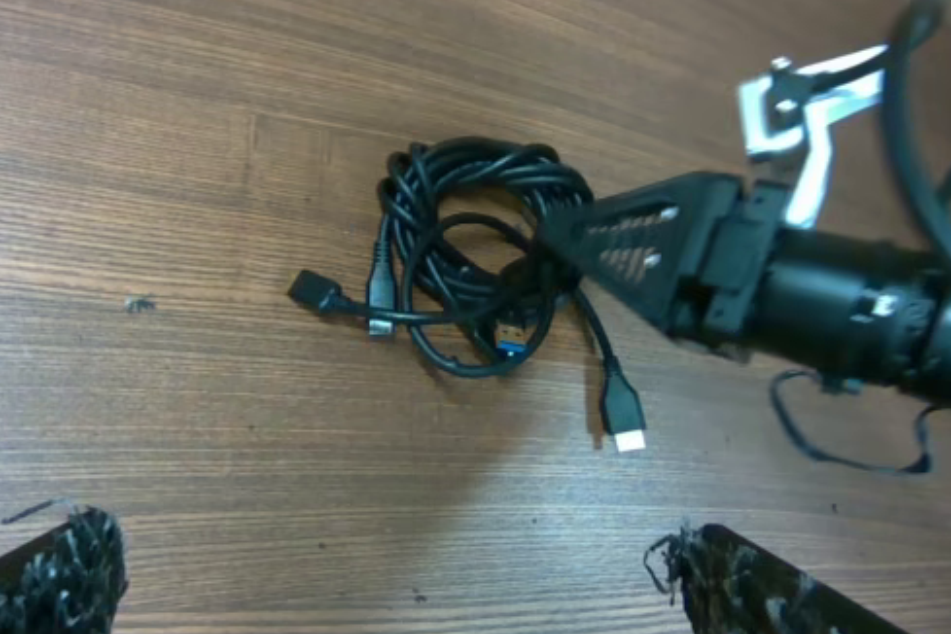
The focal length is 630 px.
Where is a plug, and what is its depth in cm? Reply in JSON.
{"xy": [621, 403], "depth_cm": 35.1}
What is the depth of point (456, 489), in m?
0.304
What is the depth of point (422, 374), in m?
0.310
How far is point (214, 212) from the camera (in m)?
0.283
